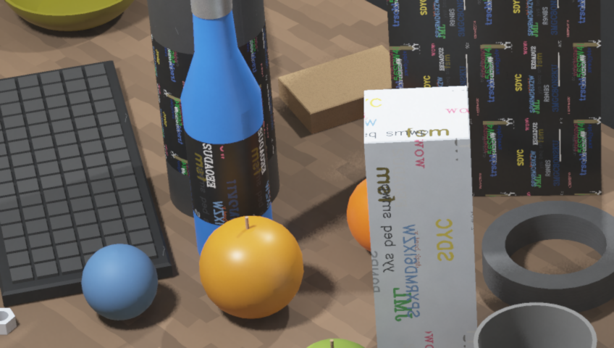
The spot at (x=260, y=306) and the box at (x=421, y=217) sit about 18 cm from each other.
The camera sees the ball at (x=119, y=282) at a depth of 197 cm.
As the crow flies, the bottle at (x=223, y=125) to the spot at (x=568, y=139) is 28 cm.
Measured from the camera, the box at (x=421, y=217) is 183 cm away.
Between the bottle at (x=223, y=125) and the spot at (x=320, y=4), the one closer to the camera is the bottle at (x=223, y=125).
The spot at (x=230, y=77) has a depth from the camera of 196 cm.
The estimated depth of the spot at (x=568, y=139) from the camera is 206 cm.
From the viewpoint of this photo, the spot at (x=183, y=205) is 210 cm away.
